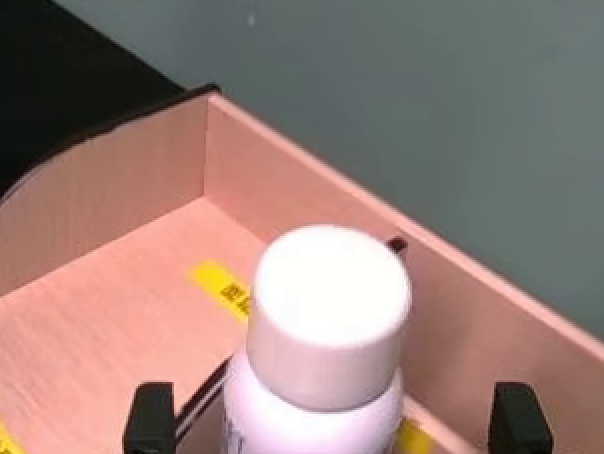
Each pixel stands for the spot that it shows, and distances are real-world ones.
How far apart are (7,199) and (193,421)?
109 millimetres

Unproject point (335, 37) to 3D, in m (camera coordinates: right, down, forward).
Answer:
(0.020, -0.114, 0.463)

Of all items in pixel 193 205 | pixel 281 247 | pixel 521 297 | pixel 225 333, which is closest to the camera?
pixel 281 247

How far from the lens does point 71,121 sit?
21.08 inches

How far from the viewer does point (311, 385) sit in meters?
0.170

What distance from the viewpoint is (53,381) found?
272 millimetres

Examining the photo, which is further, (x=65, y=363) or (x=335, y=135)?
(x=335, y=135)

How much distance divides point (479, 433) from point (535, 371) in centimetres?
4.4

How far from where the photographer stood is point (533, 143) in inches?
15.75

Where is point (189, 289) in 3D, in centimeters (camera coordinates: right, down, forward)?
(-4.4, 2.4, 31.2)

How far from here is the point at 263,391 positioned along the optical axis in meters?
0.179

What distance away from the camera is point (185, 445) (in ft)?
0.743

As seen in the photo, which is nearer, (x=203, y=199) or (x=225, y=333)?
(x=225, y=333)

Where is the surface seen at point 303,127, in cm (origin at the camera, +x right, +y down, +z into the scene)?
(0.1, -6.6, 51.9)

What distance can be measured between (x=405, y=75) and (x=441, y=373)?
8.01 inches

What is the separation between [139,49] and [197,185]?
30.9 centimetres

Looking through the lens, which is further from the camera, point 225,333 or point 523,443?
point 225,333

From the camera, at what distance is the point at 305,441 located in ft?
0.583

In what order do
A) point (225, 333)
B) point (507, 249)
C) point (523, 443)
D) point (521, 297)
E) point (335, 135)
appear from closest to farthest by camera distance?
point (523, 443) → point (521, 297) → point (225, 333) → point (507, 249) → point (335, 135)

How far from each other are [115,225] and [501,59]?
20.7cm

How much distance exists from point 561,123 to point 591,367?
176 millimetres

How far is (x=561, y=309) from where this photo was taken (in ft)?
1.428

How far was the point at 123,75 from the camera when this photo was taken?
0.589 m
